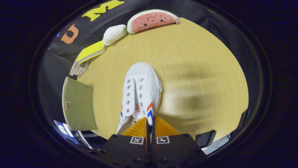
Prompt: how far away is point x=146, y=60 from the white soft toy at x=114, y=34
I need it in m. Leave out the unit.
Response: 0.307

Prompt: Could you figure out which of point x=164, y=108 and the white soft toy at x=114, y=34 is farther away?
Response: white soft toy at x=114, y=34

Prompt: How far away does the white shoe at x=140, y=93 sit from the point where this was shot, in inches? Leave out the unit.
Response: 5.3

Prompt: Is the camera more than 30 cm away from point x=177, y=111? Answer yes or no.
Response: No

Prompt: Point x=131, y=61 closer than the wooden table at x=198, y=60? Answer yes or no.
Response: No

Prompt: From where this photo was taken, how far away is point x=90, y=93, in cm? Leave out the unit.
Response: 27.3

